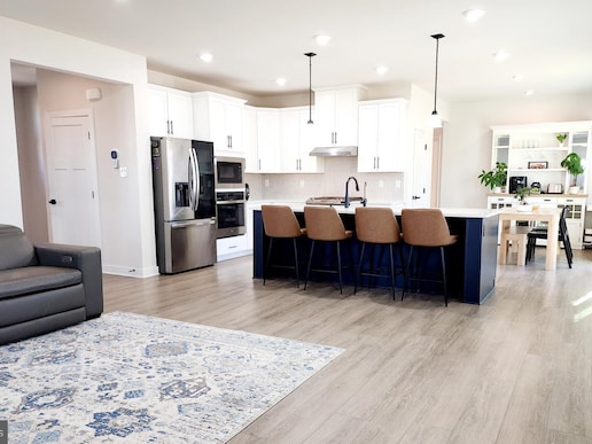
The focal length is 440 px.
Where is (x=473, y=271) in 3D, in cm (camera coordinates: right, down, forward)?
(171, 48, 424)

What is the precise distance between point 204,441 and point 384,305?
257 centimetres

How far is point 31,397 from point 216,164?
438 cm

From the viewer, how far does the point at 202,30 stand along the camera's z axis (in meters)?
4.50

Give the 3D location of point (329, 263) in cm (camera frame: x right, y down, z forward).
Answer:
(40, 49, 522)

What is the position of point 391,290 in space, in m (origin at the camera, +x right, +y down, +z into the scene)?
(1.04, 0.75, 4.78)

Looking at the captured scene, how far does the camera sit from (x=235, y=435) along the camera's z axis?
83.3 inches

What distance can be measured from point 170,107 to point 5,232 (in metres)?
2.90

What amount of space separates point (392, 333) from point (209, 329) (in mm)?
1480

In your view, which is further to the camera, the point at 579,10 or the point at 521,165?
the point at 521,165

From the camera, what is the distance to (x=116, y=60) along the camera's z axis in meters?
5.20

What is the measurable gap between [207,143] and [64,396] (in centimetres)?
420

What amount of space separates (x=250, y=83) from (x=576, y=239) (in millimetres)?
6234

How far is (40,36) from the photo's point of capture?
443cm

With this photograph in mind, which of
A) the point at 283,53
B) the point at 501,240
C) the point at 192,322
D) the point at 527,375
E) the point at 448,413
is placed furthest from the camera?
the point at 501,240

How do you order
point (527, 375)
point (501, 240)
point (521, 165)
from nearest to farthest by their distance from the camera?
point (527, 375)
point (501, 240)
point (521, 165)

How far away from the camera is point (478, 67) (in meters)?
5.88

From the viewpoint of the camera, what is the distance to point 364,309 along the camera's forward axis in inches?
164

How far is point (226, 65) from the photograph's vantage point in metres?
5.98

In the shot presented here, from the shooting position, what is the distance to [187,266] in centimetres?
595

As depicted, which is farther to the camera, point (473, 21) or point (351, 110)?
point (351, 110)

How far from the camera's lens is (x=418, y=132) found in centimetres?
729
